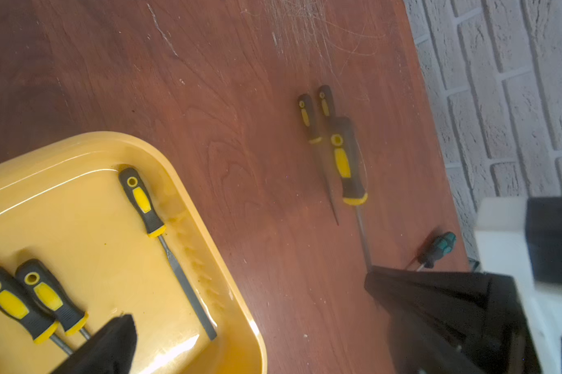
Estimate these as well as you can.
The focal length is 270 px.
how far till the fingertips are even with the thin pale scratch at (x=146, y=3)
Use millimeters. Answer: 255 mm
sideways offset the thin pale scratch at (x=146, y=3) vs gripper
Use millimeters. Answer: 120 mm left
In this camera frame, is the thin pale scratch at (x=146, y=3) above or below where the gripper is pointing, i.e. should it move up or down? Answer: Up
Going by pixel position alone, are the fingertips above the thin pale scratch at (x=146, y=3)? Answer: No
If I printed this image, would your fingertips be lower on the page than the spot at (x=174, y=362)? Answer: No
